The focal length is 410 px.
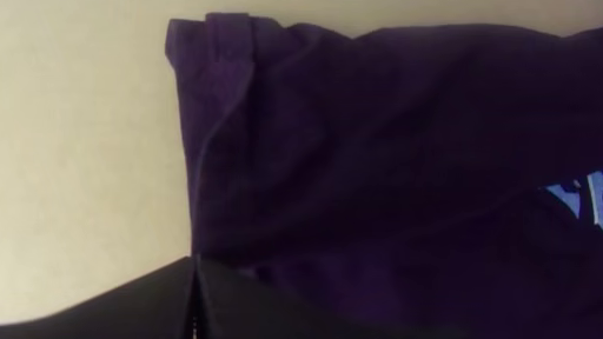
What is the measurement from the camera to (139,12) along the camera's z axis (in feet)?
0.853

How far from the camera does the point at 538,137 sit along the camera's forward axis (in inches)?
9.45

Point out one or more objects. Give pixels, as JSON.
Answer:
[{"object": "shirt", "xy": [386, 131]}]

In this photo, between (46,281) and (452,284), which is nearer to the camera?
(46,281)

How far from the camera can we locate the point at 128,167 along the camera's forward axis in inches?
7.85

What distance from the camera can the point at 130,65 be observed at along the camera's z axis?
0.767ft

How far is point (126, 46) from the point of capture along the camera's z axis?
241 mm

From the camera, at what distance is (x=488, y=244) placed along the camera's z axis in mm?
209

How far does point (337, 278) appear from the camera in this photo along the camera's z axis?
0.595 ft

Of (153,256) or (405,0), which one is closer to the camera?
(153,256)

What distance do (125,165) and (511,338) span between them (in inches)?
8.99

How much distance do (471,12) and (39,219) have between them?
0.378m

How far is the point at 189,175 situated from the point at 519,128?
20.7 centimetres

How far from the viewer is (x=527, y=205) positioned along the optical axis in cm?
22.4

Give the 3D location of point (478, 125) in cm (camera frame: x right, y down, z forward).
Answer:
(10.9, -2.5, 23.0)

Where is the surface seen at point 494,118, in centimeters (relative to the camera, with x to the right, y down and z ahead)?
(12.4, -3.0, 23.6)

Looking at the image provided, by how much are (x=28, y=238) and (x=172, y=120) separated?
0.338ft

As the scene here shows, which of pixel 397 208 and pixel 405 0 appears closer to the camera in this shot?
pixel 397 208
